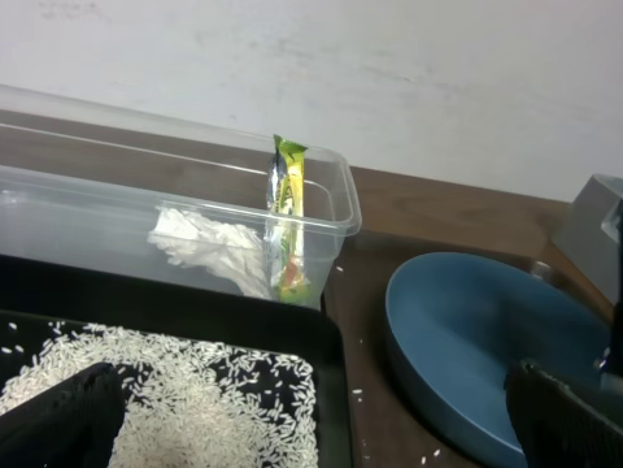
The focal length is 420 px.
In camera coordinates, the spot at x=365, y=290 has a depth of 15 inches.
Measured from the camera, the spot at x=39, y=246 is 11 inches away.
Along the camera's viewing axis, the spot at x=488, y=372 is 13 inches out.
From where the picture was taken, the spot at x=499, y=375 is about 13 inches away.
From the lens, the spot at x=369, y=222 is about 20 inches away.
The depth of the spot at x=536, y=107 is 24 inches.
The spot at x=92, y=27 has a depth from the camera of 19 inches.
